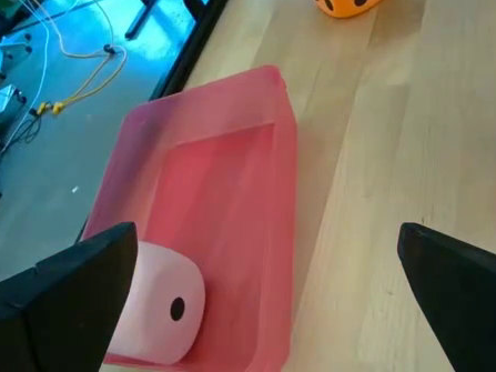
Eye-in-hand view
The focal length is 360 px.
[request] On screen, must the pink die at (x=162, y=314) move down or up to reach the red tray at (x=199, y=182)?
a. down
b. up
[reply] b
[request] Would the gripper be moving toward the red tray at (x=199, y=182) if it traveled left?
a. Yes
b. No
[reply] a
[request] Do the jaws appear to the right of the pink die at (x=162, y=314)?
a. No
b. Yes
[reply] b
